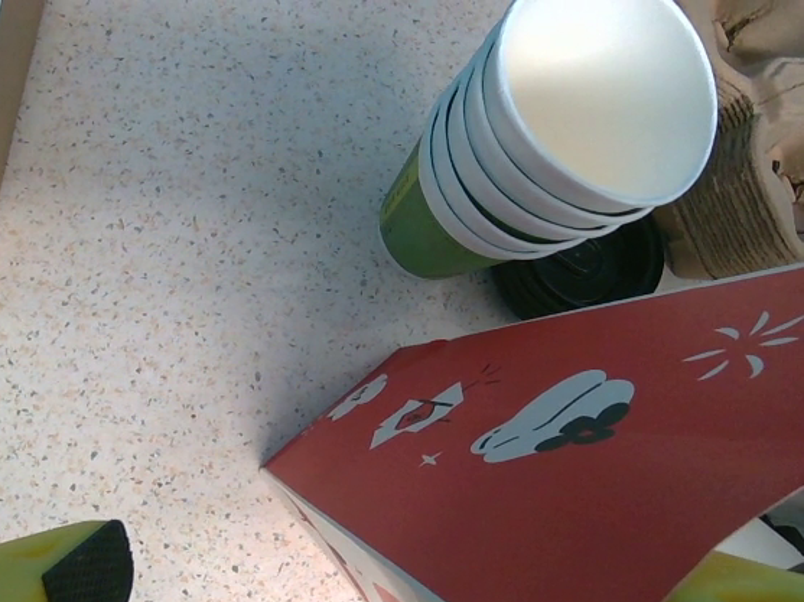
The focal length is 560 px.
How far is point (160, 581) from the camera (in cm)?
29.4
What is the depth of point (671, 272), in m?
0.391
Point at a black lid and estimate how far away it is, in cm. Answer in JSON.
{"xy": [609, 267], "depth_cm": 33.3}
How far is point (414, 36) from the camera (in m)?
0.372
